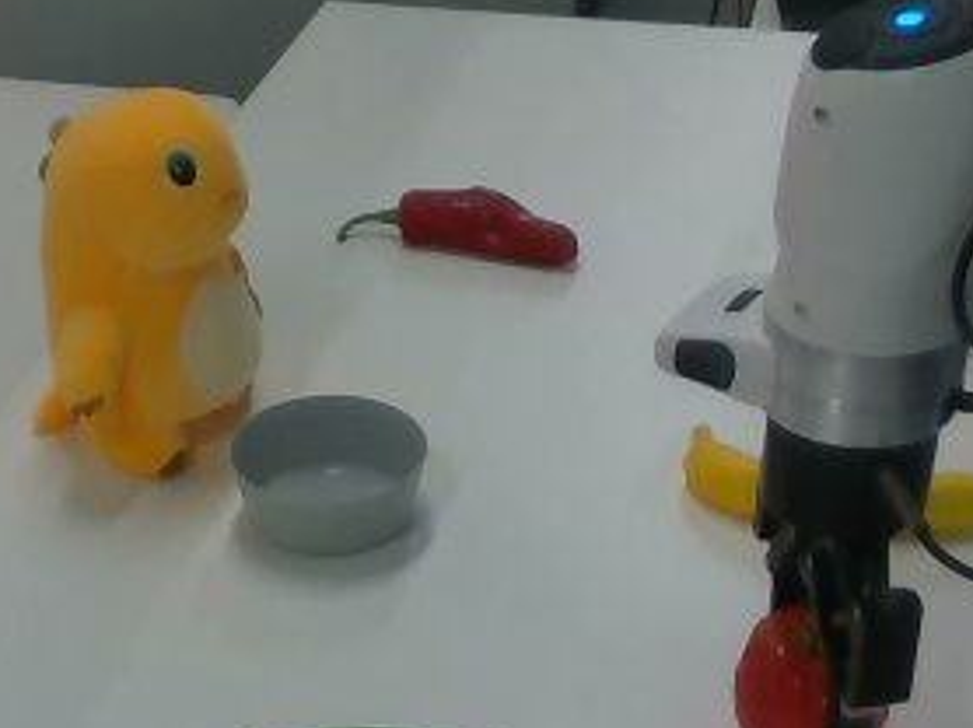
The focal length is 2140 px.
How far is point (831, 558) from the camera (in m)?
0.985
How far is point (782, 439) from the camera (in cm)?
95.4
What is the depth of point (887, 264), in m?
0.863
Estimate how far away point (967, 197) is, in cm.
85.0
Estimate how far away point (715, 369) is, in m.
0.956
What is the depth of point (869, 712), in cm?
100.2
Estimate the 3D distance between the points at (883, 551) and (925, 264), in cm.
15.4
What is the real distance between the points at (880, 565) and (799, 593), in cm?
11.4
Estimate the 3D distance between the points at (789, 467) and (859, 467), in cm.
3.3
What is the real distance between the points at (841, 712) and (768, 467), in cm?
12.7
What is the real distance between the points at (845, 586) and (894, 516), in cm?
4.0
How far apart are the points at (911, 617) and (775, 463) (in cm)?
9.1
